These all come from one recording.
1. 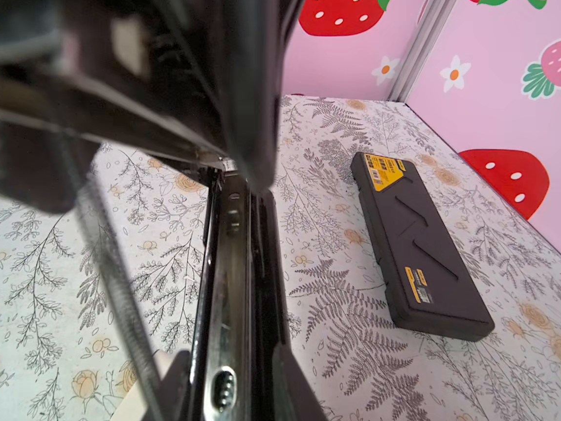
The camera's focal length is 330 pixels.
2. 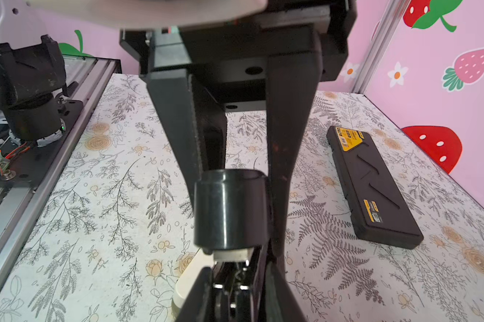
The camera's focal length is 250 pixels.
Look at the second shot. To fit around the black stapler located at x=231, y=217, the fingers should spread 3 centimeters.
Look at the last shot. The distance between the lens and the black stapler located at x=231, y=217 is 8 centimeters.
